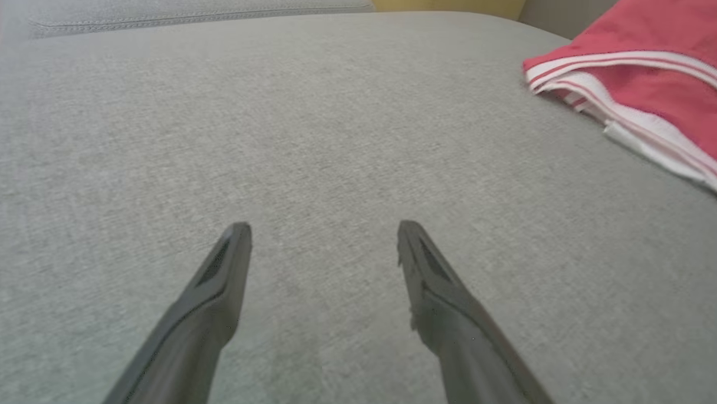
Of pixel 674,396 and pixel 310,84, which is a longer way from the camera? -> pixel 310,84
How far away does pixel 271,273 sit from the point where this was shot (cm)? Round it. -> 12
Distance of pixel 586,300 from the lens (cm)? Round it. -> 15
